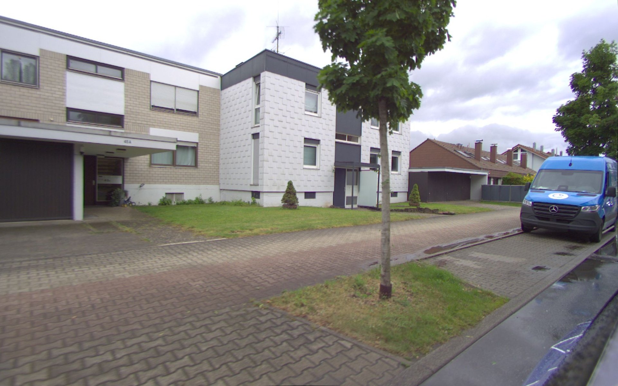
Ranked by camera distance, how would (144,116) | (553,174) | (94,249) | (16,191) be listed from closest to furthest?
(94,249), (16,191), (553,174), (144,116)

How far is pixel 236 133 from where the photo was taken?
17055 millimetres

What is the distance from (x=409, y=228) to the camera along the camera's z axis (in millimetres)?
9811

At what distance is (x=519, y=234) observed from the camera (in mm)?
9867

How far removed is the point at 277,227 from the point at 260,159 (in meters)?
6.84

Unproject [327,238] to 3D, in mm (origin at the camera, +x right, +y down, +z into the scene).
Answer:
(557, 1155, 7740)

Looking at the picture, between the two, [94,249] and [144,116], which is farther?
[144,116]

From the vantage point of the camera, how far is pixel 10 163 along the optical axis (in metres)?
8.60

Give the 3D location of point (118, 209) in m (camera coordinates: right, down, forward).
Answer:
(-7.50, 0.79, 12.86)

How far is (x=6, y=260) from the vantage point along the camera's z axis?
5.01 meters

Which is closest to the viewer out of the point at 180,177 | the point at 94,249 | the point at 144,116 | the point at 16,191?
the point at 94,249

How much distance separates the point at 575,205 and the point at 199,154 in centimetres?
1621

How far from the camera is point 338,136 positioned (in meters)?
21.1

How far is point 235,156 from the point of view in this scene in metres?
17.1

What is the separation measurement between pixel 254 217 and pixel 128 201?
27.0 ft

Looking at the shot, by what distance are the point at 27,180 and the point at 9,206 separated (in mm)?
792

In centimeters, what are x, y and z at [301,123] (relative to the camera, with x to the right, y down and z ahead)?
(-20, -329, 1645)

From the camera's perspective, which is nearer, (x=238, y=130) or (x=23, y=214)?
(x=23, y=214)

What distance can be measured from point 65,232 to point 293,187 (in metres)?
7.94

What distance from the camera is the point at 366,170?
19.4 metres

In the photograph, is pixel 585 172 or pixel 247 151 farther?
pixel 247 151

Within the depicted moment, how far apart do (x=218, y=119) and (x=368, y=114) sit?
50.9 ft

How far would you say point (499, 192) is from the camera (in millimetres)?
24933
